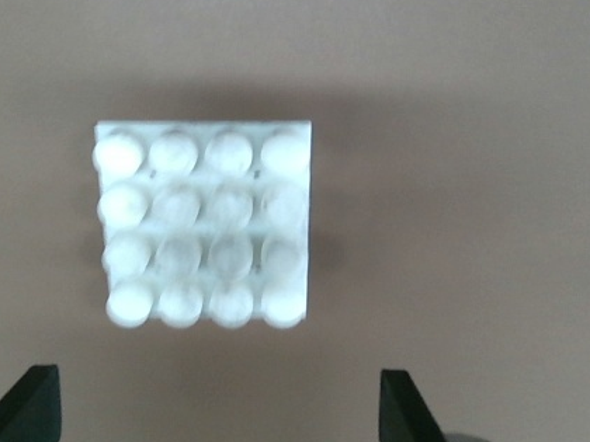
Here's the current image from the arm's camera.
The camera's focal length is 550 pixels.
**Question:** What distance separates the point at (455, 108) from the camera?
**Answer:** Around 324 millimeters.

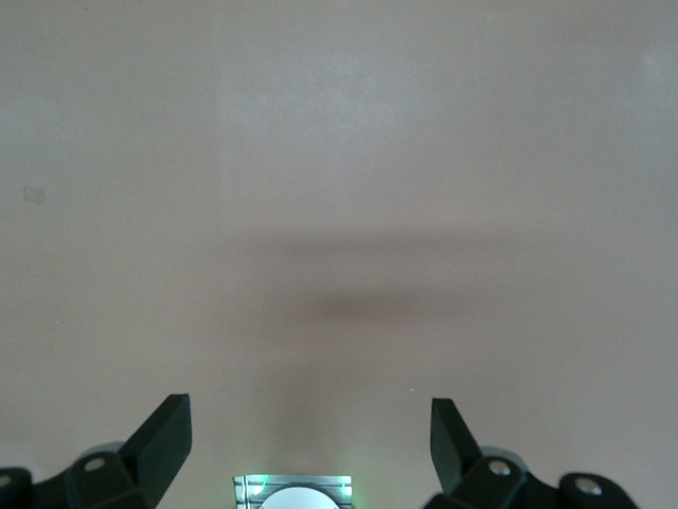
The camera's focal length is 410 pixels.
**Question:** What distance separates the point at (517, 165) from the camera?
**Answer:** Around 551 millimeters.

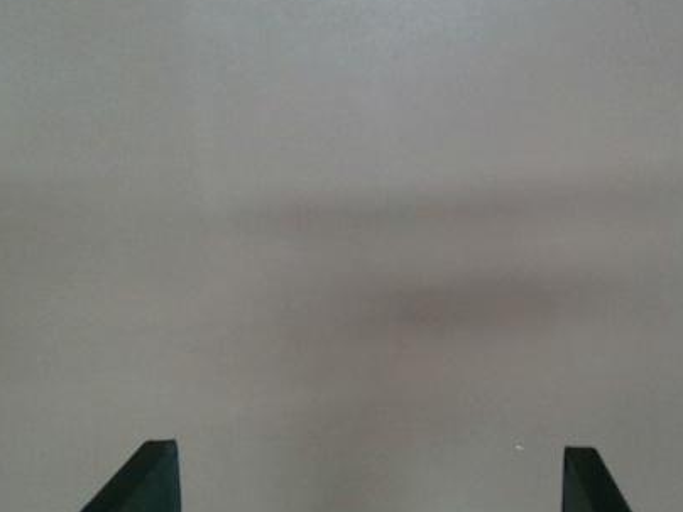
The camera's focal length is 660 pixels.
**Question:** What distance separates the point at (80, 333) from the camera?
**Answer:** Around 648 millimeters.

